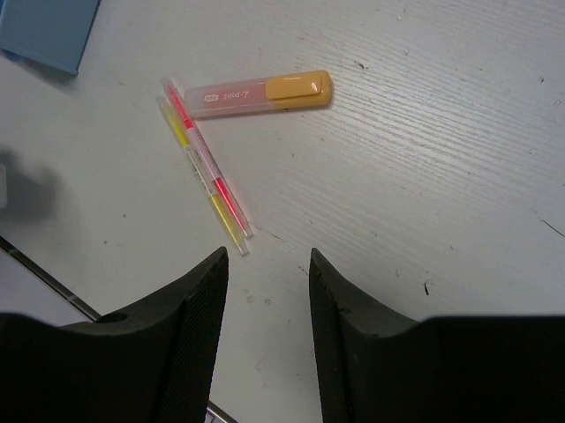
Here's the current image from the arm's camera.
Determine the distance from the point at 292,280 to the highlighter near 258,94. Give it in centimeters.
Best guess: 14.1 cm.
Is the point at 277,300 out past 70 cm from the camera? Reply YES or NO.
NO
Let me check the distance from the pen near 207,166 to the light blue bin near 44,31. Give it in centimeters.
18.5 cm or so.
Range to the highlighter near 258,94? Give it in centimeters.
Around 25.3 cm.
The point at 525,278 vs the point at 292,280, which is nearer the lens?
It's the point at 525,278.
